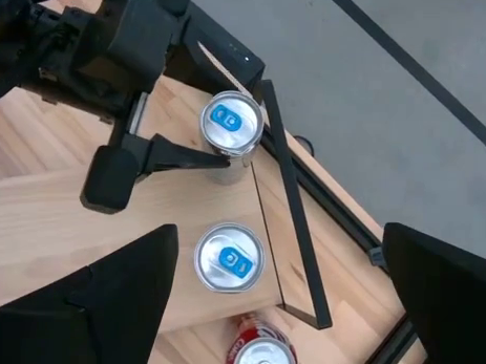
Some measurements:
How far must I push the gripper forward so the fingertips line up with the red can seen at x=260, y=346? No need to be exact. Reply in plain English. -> The approach depth from the fingertips to the red can seen at x=260, y=346 is about 12 cm.
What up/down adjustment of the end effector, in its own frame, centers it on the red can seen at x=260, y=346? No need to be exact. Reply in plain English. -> The gripper's vertical error to the red can seen at x=260, y=346, expressed in its own frame, is 18 cm down.
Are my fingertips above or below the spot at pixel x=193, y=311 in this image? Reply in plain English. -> The fingertips appear above the spot at pixel x=193, y=311 in the image.
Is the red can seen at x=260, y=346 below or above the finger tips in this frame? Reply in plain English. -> The red can seen at x=260, y=346 appears below the finger tips in the frame.
